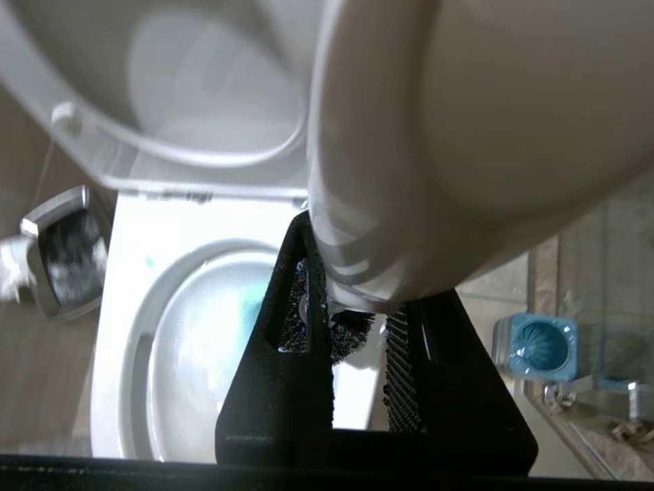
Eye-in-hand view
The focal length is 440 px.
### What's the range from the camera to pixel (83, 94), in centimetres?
40.6cm

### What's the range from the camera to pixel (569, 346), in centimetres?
69.6cm

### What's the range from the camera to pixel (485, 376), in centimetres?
8.2cm

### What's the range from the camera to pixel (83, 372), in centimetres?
99.5cm

